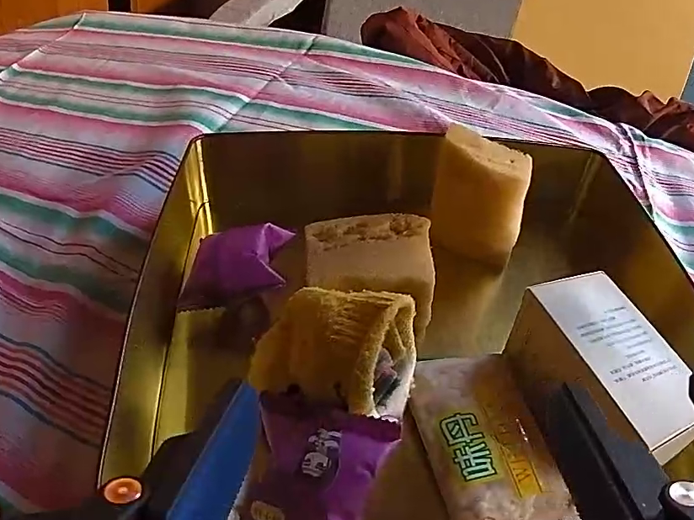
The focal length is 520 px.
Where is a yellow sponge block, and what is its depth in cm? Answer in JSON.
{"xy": [483, 179], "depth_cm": 28.6}
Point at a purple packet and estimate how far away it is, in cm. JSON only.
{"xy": [328, 453], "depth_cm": 17.5}
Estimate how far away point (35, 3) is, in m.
0.698
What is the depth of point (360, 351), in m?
0.183
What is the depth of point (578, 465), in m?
0.092
